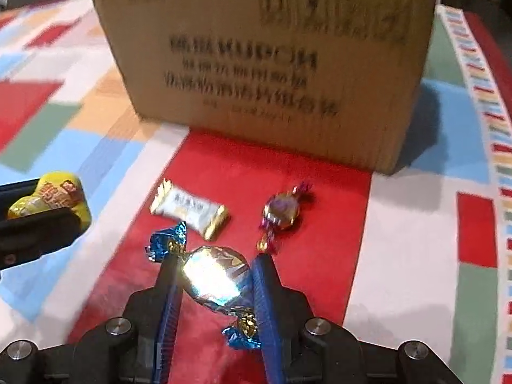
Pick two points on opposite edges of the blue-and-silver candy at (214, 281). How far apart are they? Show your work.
True span ≈ 2.4 cm
Opposite edges: (195, 300), (242, 256)
Span in pixels = sqrt((242 - 195)^2 + (300 - 256)^2) = 64 px
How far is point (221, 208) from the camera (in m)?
0.225
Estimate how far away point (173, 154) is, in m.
0.276
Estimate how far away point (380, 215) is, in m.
0.207
